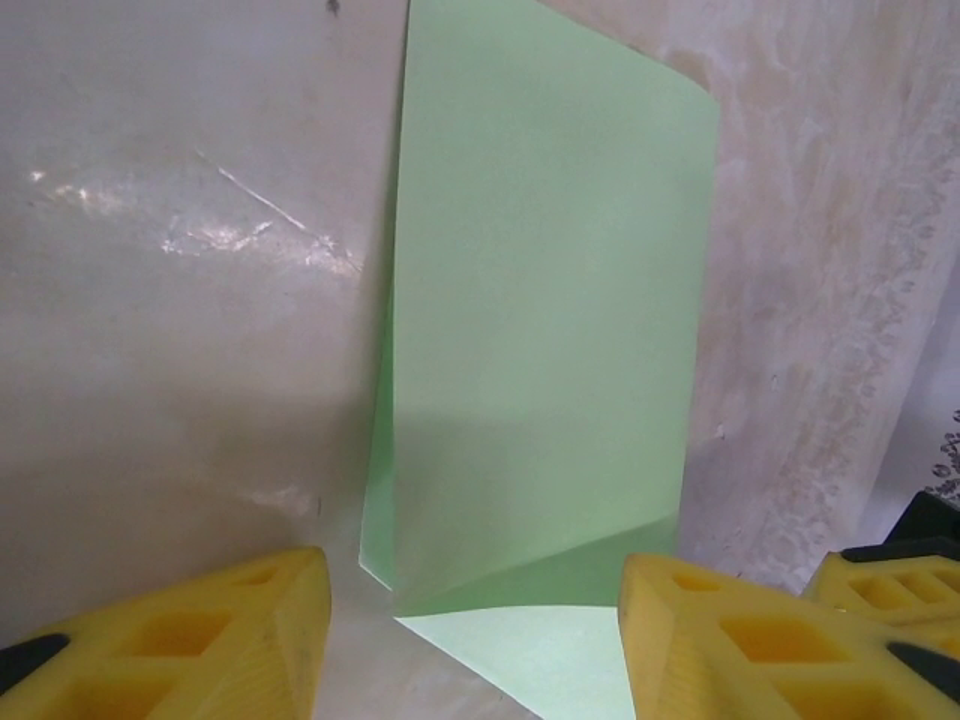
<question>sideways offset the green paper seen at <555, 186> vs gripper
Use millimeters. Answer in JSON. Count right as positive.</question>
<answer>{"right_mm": 15}</answer>
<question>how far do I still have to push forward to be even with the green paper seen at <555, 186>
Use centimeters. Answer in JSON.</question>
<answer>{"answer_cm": 4.6}</answer>
